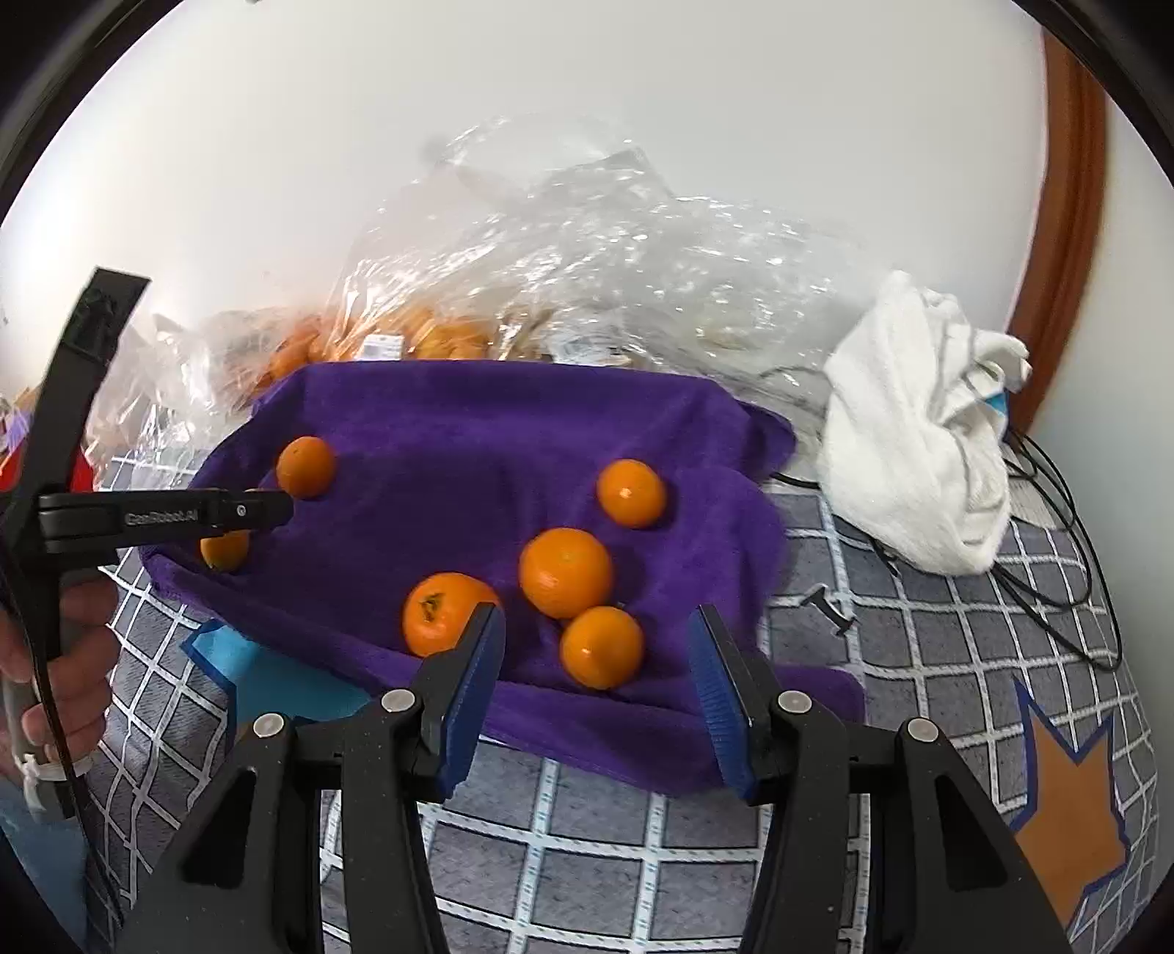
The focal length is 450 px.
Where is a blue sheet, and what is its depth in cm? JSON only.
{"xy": [243, 661], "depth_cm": 17.7}
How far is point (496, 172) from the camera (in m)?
0.31
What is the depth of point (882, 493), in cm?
19.6
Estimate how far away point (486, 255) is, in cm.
33.8
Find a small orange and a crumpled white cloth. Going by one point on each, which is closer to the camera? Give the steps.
Small orange: pixel (602, 646), depth ≈ 16.2 cm
Crumpled white cloth: pixel (918, 441), depth ≈ 18.3 cm
Compare the depths: 16.2 < 18.3
Closer: small orange
